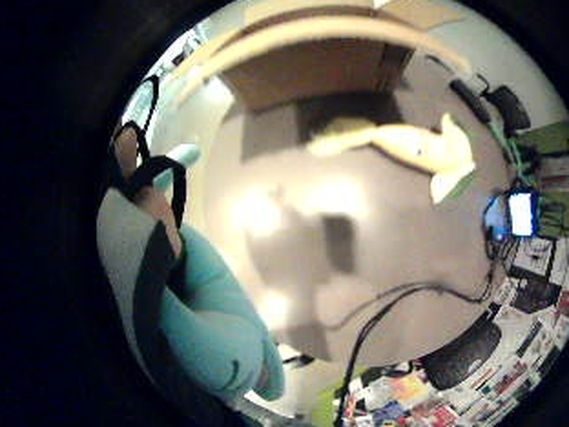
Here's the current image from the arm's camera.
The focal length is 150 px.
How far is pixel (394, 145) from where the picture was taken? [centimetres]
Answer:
~16 centimetres.
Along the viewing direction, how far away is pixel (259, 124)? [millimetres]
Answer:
~272 millimetres.
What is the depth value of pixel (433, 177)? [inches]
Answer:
~6 inches.
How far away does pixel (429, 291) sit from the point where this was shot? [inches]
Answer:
~6 inches.
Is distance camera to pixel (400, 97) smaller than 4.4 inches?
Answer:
No.
